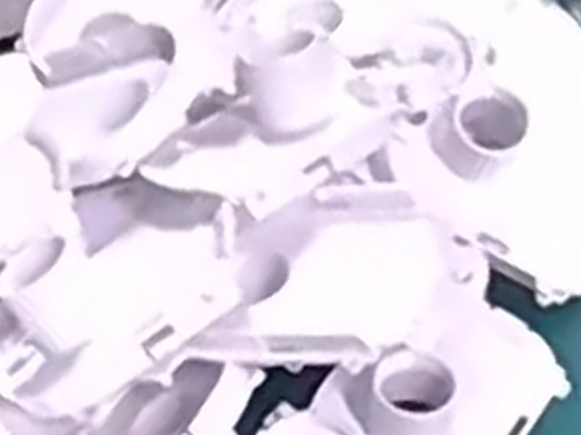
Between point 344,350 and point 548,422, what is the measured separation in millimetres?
100

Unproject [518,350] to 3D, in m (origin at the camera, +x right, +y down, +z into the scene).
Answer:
(0.075, 0.044, 0.467)

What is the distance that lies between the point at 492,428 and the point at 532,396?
0.02 meters

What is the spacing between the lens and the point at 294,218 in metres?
0.45

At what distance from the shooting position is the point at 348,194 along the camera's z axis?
44.2 cm

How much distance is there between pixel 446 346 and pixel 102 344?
113mm

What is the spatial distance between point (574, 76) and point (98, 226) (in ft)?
0.67

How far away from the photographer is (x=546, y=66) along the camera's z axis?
554mm

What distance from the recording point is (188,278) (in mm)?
414

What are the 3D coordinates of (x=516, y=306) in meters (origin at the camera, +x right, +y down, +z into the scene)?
(0.076, 0.030, 0.481)

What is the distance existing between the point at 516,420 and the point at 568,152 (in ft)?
0.37

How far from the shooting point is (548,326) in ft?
1.57

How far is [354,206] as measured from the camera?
0.44 m

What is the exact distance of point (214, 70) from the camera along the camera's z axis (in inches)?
18.45

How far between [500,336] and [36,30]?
214mm

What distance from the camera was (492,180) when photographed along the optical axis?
0.49 m

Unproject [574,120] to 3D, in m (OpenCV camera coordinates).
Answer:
(0.106, -0.036, 0.537)

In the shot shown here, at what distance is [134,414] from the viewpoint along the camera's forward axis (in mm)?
440
